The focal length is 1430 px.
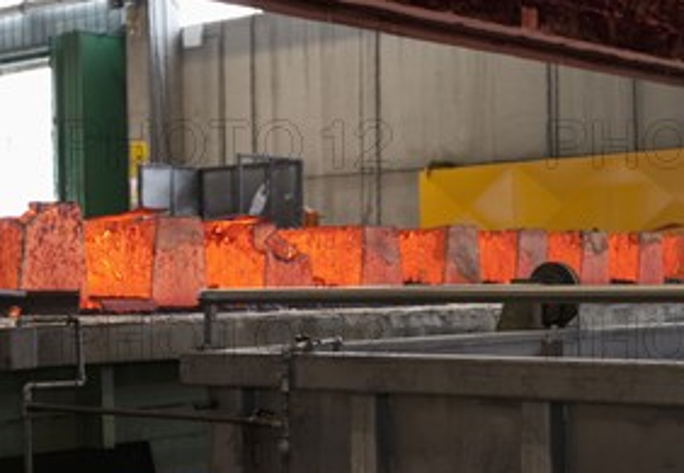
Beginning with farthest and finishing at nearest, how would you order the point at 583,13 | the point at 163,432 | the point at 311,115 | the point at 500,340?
the point at 311,115, the point at 583,13, the point at 163,432, the point at 500,340

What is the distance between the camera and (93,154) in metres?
23.7

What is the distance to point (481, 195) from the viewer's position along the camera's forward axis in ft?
67.2

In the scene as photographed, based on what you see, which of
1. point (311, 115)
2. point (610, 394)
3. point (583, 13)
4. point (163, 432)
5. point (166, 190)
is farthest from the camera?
point (311, 115)

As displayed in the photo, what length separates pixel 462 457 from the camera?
486 centimetres

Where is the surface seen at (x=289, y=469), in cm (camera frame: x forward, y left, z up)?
(531, 19, -87)

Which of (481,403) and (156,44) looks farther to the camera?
(156,44)

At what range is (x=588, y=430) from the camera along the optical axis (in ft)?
15.1

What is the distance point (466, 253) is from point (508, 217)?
368 inches

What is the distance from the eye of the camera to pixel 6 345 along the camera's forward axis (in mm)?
6548

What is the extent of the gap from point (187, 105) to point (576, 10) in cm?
1348

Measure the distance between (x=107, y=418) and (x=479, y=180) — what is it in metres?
14.0

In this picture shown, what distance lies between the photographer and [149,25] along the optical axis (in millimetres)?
24080

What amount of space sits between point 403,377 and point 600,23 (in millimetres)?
8091

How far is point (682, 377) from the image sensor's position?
432cm

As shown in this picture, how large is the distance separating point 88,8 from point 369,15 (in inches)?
551

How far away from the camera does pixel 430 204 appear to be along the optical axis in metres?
21.2

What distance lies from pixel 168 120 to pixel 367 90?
4.02 metres

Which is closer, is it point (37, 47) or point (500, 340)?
point (500, 340)

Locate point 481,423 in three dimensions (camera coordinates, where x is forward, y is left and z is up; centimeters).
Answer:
(479, -47, -63)

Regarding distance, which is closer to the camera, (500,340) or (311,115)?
(500,340)

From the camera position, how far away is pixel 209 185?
58.4 ft

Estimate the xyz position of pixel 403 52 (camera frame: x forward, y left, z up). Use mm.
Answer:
(22057, -954, 2849)
